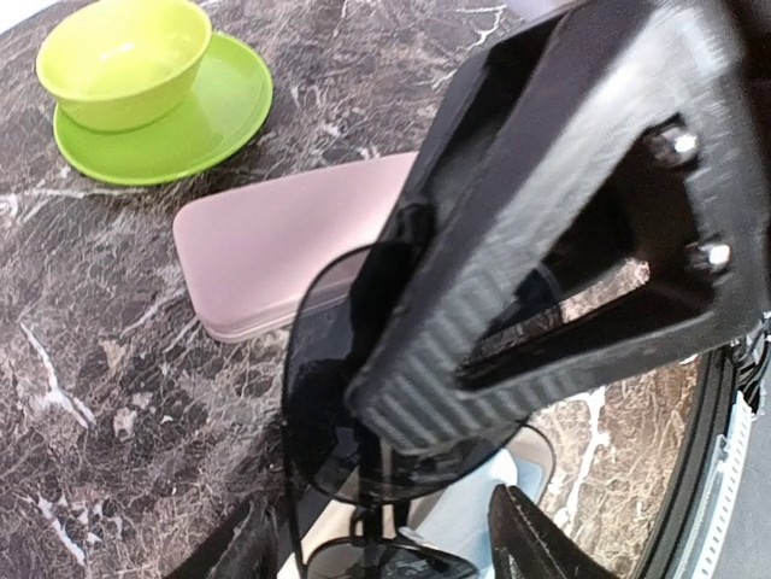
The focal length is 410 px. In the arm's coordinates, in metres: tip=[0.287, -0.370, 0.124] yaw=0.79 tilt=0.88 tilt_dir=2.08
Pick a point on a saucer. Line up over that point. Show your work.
Saucer: at (225, 107)
Spot straight below the gripper: (314, 486)
Error right in the picture ≈ -0.073 m
Error up in the picture ≈ 0.223 m
Picture right, in the arm's axes = (cos(yaw), sin(yaw)) = (cos(0.79), sin(0.79)) = (0.704, 0.710)
Picture up, in the arm's axes = (-sin(yaw), cos(yaw)) = (-0.710, 0.704)
Move = error right × picture right + error up × picture up = -0.073 × (0.704, 0.710) + 0.223 × (-0.710, 0.704) = (-0.210, 0.105) m
New position = tip + move = (0.287, -0.370) + (-0.210, 0.105) = (0.077, -0.265) m
Length of the move = √((-0.210)² + 0.105²) = 0.235 m
Lined up before moving (within 0.02 m)? 0.235 ≥ 0.02, so no
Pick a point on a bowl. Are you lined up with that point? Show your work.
Bowl: at (118, 63)
Spot straight below the gripper: (314, 486)
Error right in the picture ≈ -0.162 m
Error up in the picture ≈ 0.252 m
Picture right, in the arm's axes = (cos(yaw), sin(yaw)) = (cos(0.79), sin(0.79)) = (0.704, 0.710)
Picture up, in the arm's axes = (-sin(yaw), cos(yaw)) = (-0.710, 0.704)
Move = error right × picture right + error up × picture up = -0.162 × (0.704, 0.710) + 0.252 × (-0.710, 0.704) = (-0.293, 0.062) m
New position = tip + move = (0.287, -0.370) + (-0.293, 0.062) = (-0.006, -0.308) m
Length of the move = √((-0.293)² + 0.062²) = 0.299 m
Lined up (within 0.02 m)? 0.299 ≥ 0.02, so no
